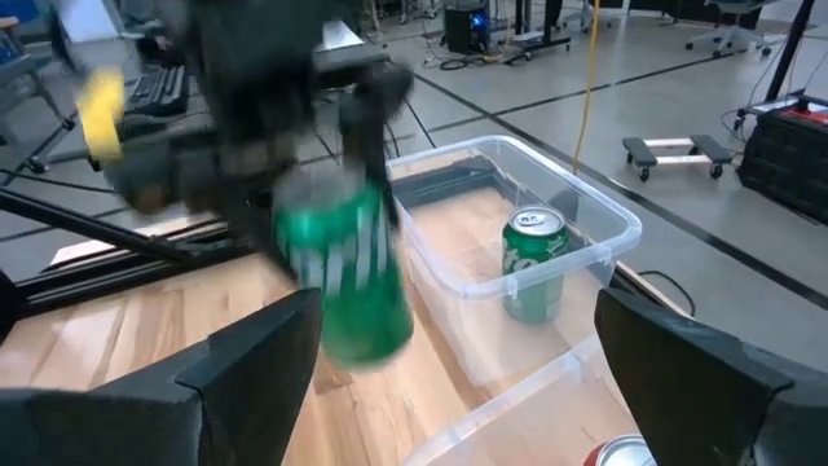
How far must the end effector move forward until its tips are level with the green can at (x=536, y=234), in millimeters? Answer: 285 mm.
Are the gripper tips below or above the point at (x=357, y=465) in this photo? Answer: The gripper tips appear above the point at (x=357, y=465) in the photo.
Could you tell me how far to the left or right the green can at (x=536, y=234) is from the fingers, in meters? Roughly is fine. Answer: It comes to 0.10 m to the right.
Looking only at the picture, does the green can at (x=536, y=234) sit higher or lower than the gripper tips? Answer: In the picture, the green can at (x=536, y=234) appears higher than the gripper tips.
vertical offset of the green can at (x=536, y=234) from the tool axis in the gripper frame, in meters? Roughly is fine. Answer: Go 0.09 m down.
